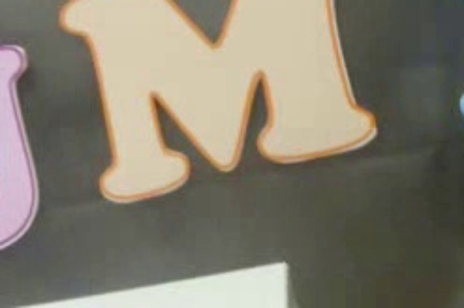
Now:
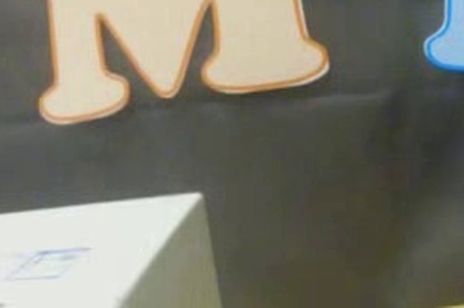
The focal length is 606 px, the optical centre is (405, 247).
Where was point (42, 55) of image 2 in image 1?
[97, 135]
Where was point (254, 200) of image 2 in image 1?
[316, 259]
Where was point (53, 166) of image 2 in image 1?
[115, 242]
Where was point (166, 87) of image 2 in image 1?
[225, 161]
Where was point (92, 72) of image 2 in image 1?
[151, 150]
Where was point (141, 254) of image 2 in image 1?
out of view
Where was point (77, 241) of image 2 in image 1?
out of view
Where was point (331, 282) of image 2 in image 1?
out of view
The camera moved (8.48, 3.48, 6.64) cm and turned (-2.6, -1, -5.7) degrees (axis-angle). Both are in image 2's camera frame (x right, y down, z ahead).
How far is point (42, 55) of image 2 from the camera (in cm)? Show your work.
Match in image 1: (97, 135)
Lens distortion: too large to triangulate
Depth by eye ≈ 60.3 cm
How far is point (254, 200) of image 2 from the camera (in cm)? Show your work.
Match in image 1: (316, 259)
Lens distortion: too large to triangulate
Depth by eye ≈ 72.9 cm
